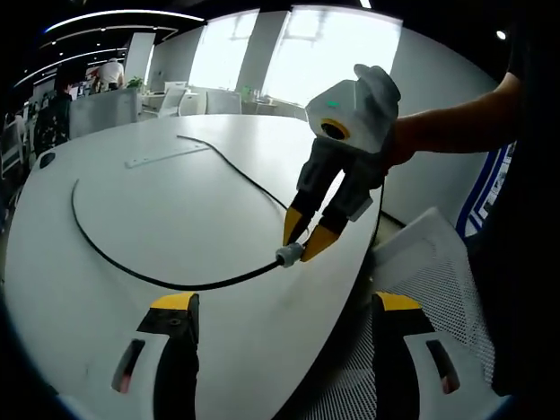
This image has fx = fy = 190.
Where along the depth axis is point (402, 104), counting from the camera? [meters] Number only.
1.597
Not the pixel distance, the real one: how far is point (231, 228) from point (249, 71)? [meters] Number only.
3.600
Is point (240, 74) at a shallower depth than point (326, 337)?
No.
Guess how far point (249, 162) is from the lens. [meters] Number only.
0.581
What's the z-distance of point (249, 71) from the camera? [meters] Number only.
2.786
